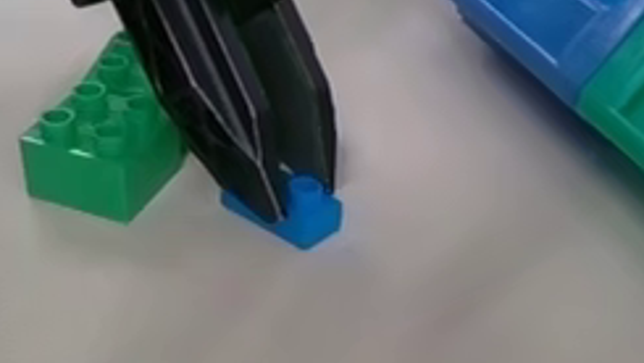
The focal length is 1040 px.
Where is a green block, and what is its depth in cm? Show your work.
Pixel: (101, 153)
Edges: (55, 202), (153, 96)
Apparent size = sqrt((153 - 55)^2 + (202 - 96)^2) = 144 px
Actual size ≈ 3.8 cm
Depth = focal length * actual size / apparent size = 1040 * 3.8 / 144 = 27.4 cm
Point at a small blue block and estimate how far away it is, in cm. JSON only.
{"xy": [319, 211], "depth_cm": 26.7}
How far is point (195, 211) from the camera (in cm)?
27.6
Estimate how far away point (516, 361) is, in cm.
24.2
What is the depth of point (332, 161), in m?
0.280
